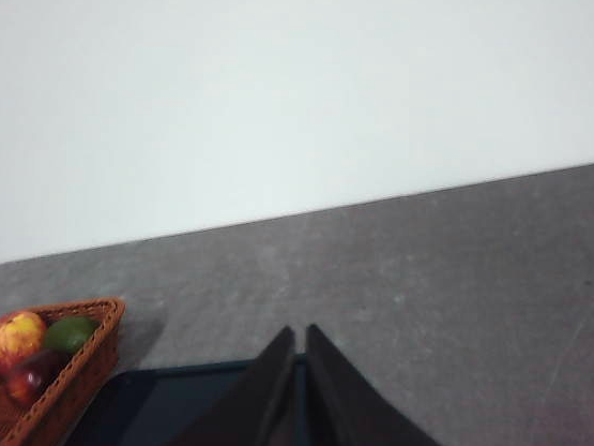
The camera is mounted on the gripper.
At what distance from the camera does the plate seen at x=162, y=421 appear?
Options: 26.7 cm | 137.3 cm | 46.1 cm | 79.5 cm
46.1 cm
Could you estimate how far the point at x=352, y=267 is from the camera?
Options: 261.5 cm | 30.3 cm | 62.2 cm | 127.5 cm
62.2 cm
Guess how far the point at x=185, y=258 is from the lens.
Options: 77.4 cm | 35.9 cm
77.4 cm
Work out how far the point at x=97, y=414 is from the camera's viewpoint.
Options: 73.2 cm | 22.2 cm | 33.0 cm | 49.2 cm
49.2 cm
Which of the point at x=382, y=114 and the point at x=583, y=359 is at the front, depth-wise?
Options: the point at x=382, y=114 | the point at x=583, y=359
the point at x=583, y=359
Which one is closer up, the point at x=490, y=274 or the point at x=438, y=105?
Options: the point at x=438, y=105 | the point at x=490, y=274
the point at x=490, y=274
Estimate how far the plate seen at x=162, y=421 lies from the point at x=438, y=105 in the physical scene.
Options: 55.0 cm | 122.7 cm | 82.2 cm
55.0 cm
